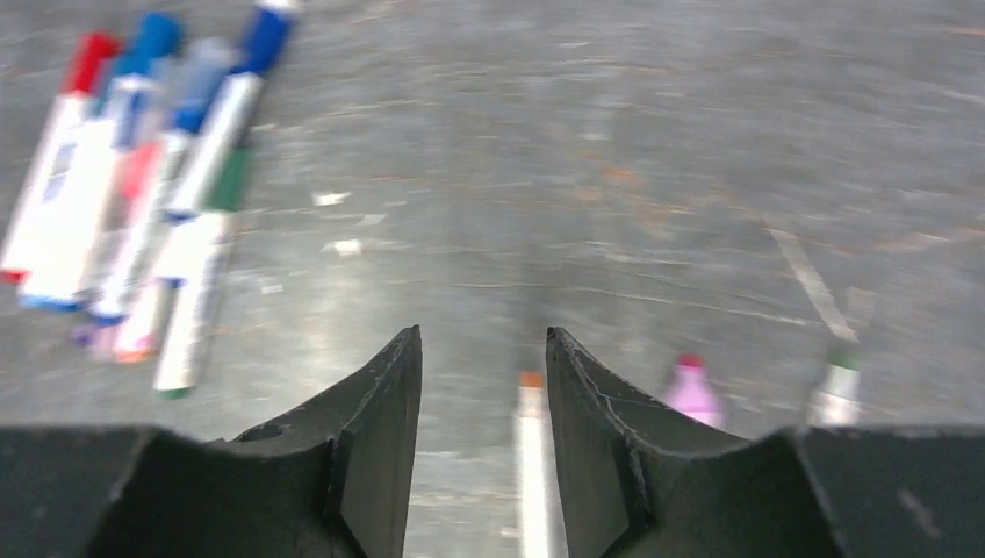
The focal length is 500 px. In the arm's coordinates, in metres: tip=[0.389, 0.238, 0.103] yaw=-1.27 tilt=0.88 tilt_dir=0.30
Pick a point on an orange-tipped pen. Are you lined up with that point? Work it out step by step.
Orange-tipped pen: pixel (533, 459)
Where the gripper would land if lowered straight down: (486, 313)
Offset right in the picture ≈ 0.022 m
Offset up in the picture ≈ -0.071 m
Picture right, in the arm's axes = (cos(yaw), sin(yaw)) = (cos(-1.27), sin(-1.27)) = (0.296, -0.955)
Picture up, in the arm's axes = (-sin(yaw), cos(yaw)) = (0.955, 0.296)
Move = offset right × picture right + offset up × picture up = 0.022 × (0.296, -0.955) + (-0.071) × (0.955, 0.296) = (-0.061, -0.042) m
Target = tip + move = (0.389, 0.238) + (-0.061, -0.042) = (0.328, 0.196) m
Distance to move = √((-0.061)² + (-0.042)²) = 0.074 m
Lined up (within 0.02 m)? 0.074 ≥ 0.02, so no
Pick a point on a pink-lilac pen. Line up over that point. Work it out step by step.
Pink-lilac pen: pixel (694, 392)
Where the gripper would land if lowered straight down: (486, 313)
Offset right in the picture ≈ 0.095 m
Offset up in the picture ≈ -0.036 m
Picture right, in the arm's axes = (cos(yaw), sin(yaw)) = (cos(-1.27), sin(-1.27)) = (0.296, -0.955)
Picture up, in the arm's axes = (-sin(yaw), cos(yaw)) = (0.955, 0.296)
Move = offset right × picture right + offset up × picture up = 0.095 × (0.296, -0.955) + (-0.036) × (0.955, 0.296) = (-0.006, -0.101) m
Target = tip + move = (0.389, 0.238) + (-0.006, -0.101) = (0.383, 0.137) m
Distance to move = √((-0.006)² + (-0.101)²) = 0.101 m
Lined up to begin with (within 0.02 m)? 0.101 ≥ 0.02, so no
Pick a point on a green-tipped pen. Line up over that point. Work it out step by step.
Green-tipped pen: pixel (836, 396)
Where the gripper would land if lowered straight down: (486, 313)
Offset right in the picture ≈ 0.167 m
Offset up in the picture ≈ -0.040 m
Picture right, in the arm's axes = (cos(yaw), sin(yaw)) = (cos(-1.27), sin(-1.27)) = (0.296, -0.955)
Picture up, in the arm's axes = (-sin(yaw), cos(yaw)) = (0.955, 0.296)
Move = offset right × picture right + offset up × picture up = 0.167 × (0.296, -0.955) + (-0.040) × (0.955, 0.296) = (0.011, -0.171) m
Target = tip + move = (0.389, 0.238) + (0.011, -0.171) = (0.400, 0.067) m
Distance to move = √(0.011² + (-0.171)²) = 0.171 m
Lined up to begin with (within 0.02 m)? 0.171 ≥ 0.02, so no
